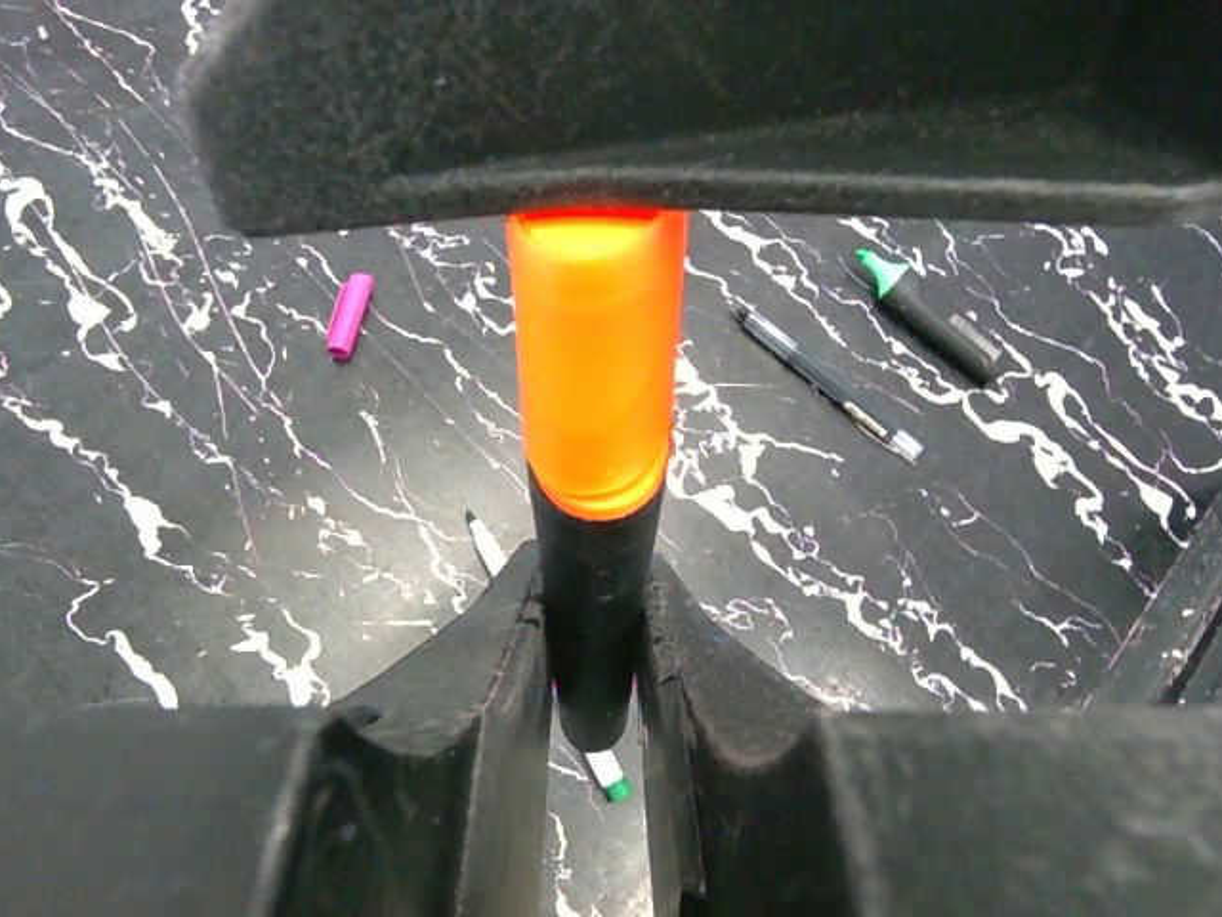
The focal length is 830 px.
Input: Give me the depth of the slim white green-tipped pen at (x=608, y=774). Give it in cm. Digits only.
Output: 32.5
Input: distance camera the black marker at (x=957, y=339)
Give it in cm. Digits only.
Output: 43.5
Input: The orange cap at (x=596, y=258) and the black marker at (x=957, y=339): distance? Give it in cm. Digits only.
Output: 41.7
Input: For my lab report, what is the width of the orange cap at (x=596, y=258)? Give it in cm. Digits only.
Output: 1.4
